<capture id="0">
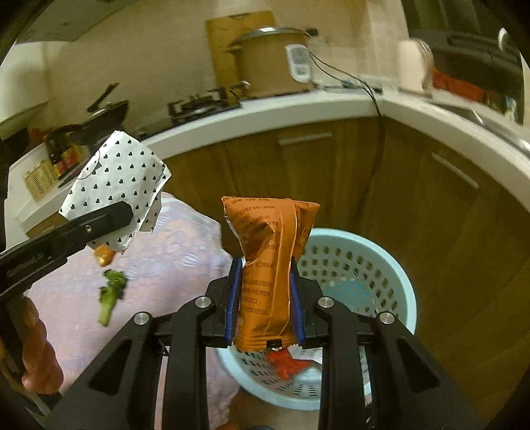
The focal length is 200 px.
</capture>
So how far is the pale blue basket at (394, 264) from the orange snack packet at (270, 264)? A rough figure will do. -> Approx. 24 cm.
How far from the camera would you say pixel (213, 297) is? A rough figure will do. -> Approx. 8 cm.
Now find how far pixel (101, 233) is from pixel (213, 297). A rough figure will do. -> Approx. 9 cm.
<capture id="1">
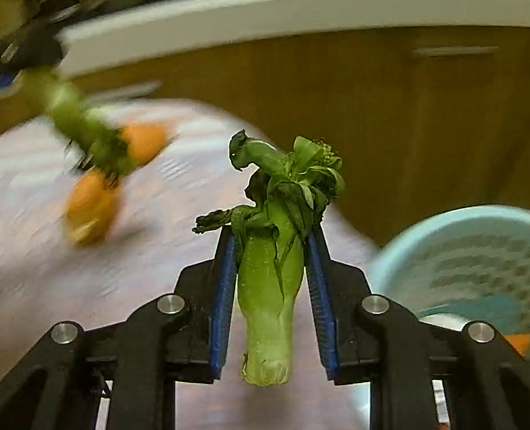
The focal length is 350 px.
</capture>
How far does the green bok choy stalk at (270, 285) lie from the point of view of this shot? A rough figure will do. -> Approx. 11 cm.
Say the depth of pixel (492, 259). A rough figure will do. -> Approx. 33 cm.
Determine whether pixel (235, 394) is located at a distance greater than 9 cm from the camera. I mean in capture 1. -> Yep.
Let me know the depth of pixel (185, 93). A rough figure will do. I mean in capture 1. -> Approx. 45 cm.
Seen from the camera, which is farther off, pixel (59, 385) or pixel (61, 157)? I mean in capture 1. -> Pixel (61, 157).
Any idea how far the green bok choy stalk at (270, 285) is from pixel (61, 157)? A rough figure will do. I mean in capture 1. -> Approx. 35 cm.
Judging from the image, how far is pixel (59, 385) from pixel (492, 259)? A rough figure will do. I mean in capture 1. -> Approx. 40 cm.
